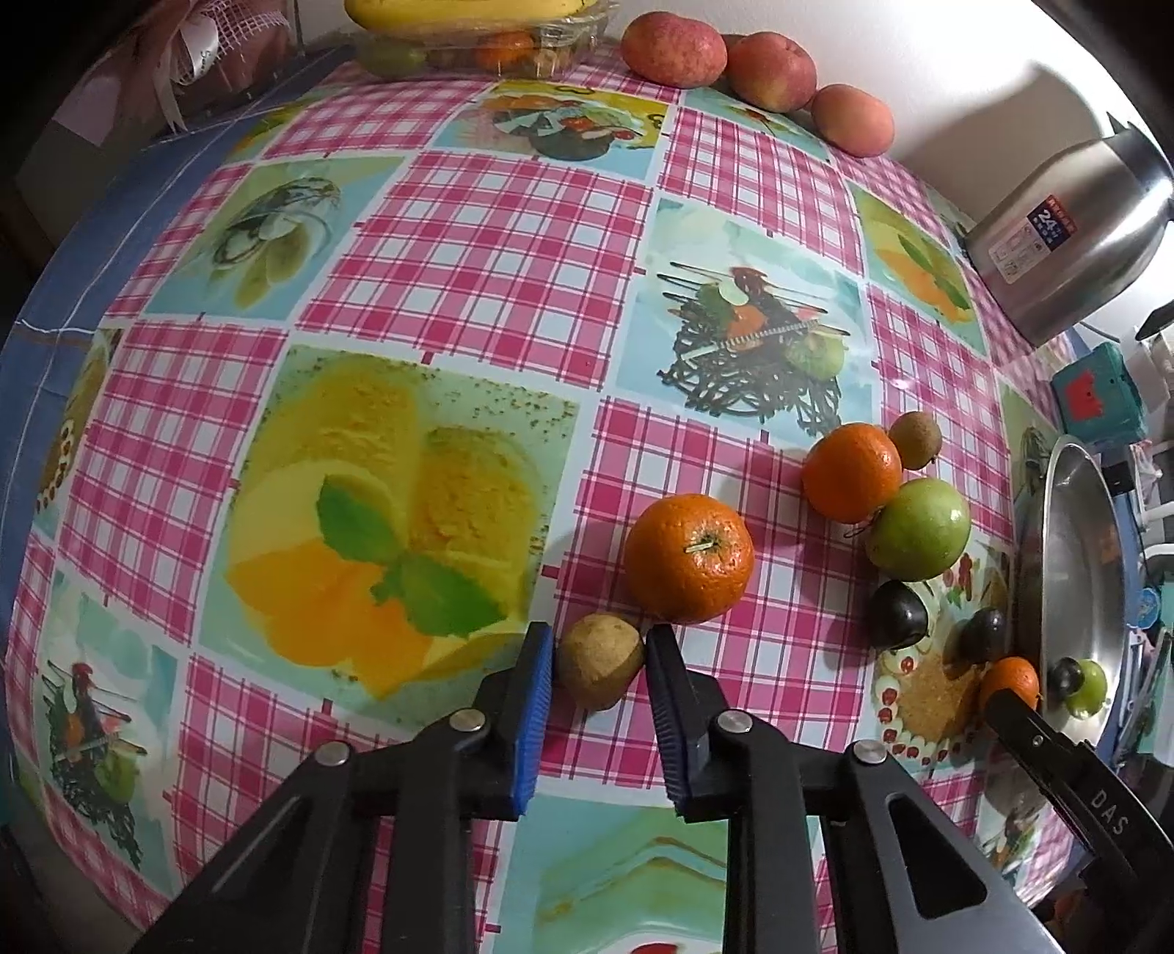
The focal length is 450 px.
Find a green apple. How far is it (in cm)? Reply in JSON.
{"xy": [919, 534], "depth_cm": 12.5}
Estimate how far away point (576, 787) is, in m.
0.12
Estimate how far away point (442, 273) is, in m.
0.15
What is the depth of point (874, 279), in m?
0.19
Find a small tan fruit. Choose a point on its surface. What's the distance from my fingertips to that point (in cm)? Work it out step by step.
Where the fingertips would meet: at (594, 634), depth ≈ 13.1 cm
Small tan fruit: at (601, 650), depth ≈ 11.0 cm
Ahead = object depth − fingertip depth = 11.0 − 13.1 = -2.1 cm
Right of the fingertips ≈ 0.2 cm
Down from the fingertips ≈ -0.1 cm
Straight-line distance = √(ahead² + right² + down²) = √((-2.1)² + 0.2² + (-0.1)²) = 2.1 cm
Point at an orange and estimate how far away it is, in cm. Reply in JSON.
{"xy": [853, 472], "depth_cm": 12.6}
